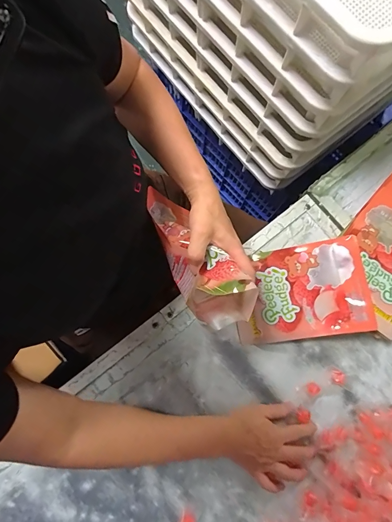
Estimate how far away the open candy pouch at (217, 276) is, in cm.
42.8
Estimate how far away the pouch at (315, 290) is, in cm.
53.2
